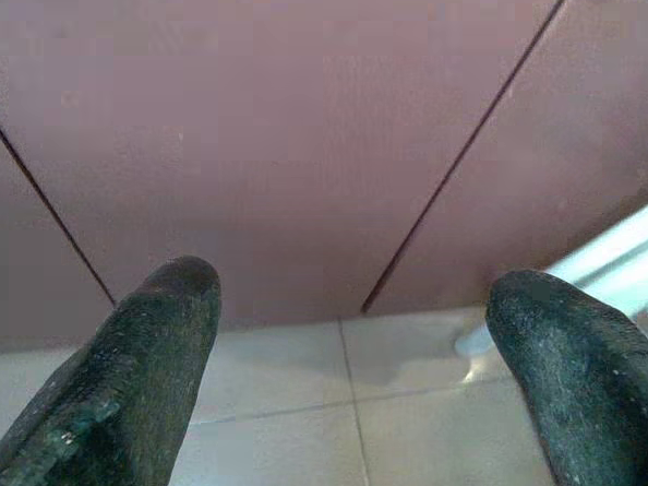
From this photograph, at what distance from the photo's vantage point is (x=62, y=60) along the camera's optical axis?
25.2 cm

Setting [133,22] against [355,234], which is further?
[355,234]

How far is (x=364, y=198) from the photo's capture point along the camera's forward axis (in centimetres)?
42.8

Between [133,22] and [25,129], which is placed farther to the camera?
[25,129]

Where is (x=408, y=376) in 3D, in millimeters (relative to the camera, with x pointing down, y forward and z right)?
(226, 746, 144)

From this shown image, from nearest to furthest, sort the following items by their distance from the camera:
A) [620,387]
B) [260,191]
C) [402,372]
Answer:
[620,387]
[260,191]
[402,372]

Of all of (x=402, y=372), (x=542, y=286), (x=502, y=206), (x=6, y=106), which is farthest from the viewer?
(x=402, y=372)

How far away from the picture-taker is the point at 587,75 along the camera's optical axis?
1.078 feet

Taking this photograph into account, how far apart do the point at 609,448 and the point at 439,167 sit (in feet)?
1.18

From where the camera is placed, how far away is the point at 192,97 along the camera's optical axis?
29.0 cm

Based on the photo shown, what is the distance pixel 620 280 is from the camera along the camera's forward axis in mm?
430

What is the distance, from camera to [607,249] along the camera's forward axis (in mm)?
428

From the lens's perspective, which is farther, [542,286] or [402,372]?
[402,372]

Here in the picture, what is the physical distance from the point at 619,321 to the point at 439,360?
73.9 cm

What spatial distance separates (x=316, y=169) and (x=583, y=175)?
282mm

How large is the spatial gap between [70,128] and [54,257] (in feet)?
0.62

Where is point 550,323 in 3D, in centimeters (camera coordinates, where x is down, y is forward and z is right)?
(1.4, 7.7, 4.0)

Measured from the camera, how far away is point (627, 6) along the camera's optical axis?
280mm

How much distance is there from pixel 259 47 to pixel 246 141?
8.3cm

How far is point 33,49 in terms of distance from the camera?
24.4 centimetres

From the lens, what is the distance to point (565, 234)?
1.853 ft

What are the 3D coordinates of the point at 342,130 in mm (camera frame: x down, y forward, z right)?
(-87, 340, 14)

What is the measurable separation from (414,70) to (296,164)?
120mm
